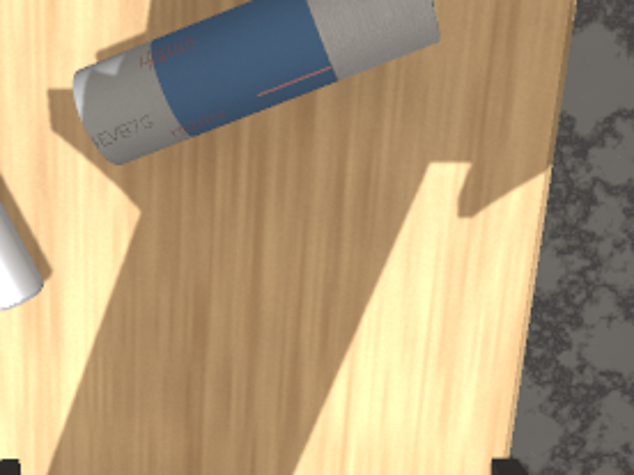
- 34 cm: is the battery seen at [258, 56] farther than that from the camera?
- No.
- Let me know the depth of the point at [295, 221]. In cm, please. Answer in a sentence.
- It's 17.1 cm away.
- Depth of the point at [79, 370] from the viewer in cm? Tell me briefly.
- 18.4 cm from the camera.
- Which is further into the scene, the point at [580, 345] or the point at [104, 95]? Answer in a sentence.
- I think the point at [580, 345].
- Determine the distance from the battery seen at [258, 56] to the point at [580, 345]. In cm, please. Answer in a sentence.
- My estimate is 104.5 cm.
